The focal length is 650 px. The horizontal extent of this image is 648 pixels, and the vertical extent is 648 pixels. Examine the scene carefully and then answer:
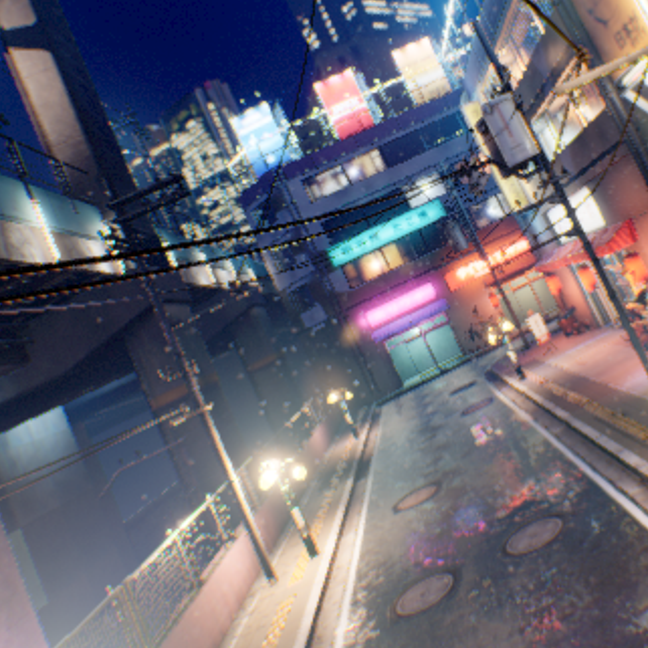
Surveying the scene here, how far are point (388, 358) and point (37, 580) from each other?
798 inches

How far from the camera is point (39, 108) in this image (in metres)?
23.8

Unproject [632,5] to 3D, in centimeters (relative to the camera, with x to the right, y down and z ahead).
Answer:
(626, -647, 1144)

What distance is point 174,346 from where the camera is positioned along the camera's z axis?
15960mm

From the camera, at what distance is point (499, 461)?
53.6 feet

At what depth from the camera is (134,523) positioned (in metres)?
42.1

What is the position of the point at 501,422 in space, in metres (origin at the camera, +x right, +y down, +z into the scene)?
(5.56, 2.94, 19.97)

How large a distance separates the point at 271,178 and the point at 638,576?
3594 centimetres

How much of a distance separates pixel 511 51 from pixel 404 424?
627 inches

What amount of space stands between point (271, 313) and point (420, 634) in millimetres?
52911

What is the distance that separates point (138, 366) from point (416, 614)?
1495 centimetres

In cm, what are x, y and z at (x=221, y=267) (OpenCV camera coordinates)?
(-532, -338, 3690)

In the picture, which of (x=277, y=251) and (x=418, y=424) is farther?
(x=277, y=251)

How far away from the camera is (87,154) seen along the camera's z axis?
23.7m

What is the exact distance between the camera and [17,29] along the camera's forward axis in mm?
23891

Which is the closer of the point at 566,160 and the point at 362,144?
the point at 566,160

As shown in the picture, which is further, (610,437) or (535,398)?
(535,398)

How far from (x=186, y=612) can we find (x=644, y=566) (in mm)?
8130

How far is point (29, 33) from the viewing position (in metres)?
23.8

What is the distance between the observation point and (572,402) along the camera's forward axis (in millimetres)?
17096

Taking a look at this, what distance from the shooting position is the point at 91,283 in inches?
171

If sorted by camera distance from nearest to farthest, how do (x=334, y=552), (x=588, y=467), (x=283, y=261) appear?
1. (x=588, y=467)
2. (x=334, y=552)
3. (x=283, y=261)

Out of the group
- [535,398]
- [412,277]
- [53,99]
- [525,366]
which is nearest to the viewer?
[535,398]
